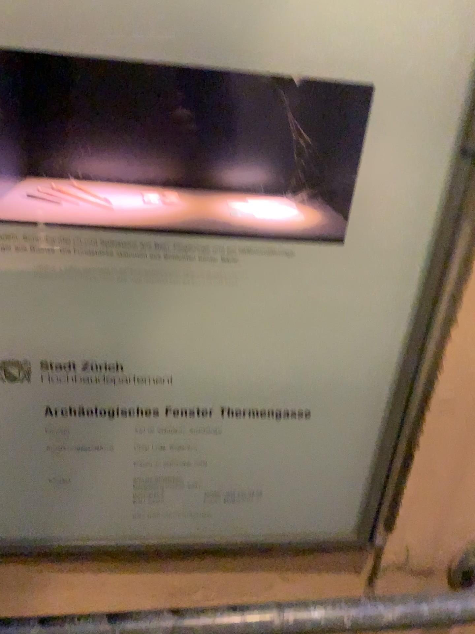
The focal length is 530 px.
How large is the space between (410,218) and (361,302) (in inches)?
4.1

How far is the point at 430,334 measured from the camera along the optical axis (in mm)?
621

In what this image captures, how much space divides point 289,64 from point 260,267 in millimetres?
196

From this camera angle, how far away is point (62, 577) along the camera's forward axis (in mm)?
727

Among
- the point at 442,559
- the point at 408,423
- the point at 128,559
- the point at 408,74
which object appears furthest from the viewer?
the point at 442,559

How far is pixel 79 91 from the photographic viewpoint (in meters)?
0.68

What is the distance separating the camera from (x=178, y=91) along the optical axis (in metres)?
0.69

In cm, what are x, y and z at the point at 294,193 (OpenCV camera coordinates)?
(8, -17, 75)

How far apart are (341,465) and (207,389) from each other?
0.21 m

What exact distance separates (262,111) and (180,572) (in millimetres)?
651

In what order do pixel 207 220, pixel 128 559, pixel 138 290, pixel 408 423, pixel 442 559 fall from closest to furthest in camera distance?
pixel 138 290 < pixel 207 220 < pixel 408 423 < pixel 128 559 < pixel 442 559

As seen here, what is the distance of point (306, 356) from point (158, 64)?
34cm

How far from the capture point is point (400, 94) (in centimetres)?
50

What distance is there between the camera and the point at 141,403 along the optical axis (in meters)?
0.61

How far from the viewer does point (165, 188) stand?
2.40 ft

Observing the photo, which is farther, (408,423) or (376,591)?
(376,591)

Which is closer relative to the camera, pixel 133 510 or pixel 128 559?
pixel 133 510

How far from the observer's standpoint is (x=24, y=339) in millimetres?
561

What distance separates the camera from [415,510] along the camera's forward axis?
74cm

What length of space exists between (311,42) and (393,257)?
23 centimetres

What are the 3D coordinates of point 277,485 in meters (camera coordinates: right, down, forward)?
(0.05, 0.23, 0.69)

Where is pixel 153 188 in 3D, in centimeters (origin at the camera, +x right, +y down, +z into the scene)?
(-11, -17, 73)
